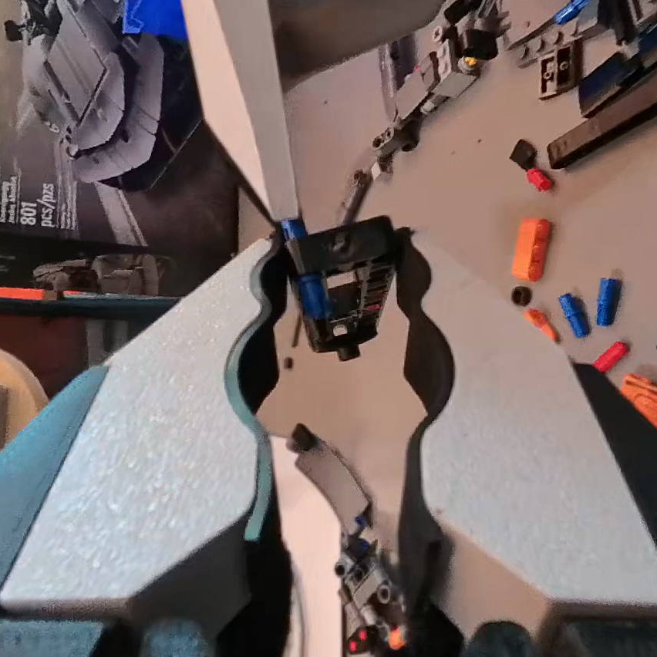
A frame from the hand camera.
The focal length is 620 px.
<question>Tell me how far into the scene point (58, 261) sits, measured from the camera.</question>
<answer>48 centimeters</answer>
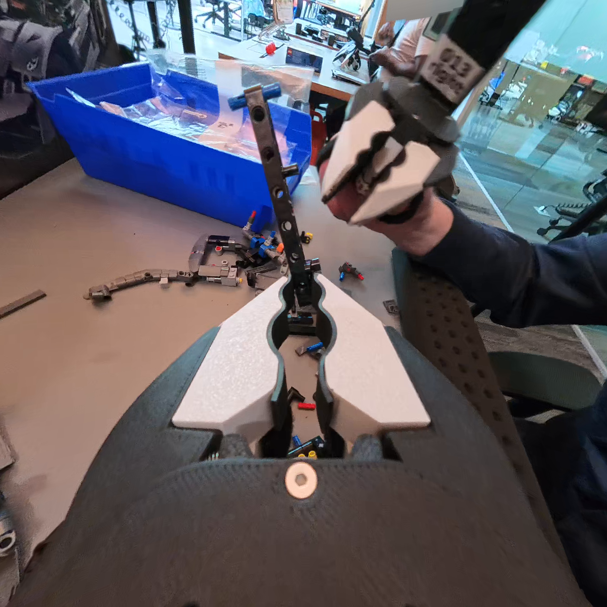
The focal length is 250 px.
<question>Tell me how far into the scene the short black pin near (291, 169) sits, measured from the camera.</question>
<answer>12 centimeters</answer>
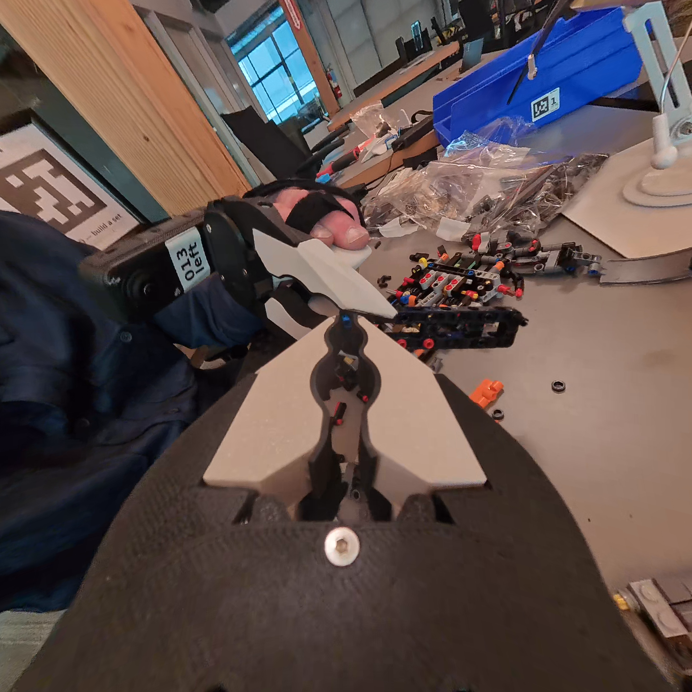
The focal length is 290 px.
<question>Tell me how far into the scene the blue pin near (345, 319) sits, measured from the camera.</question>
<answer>13 centimeters</answer>
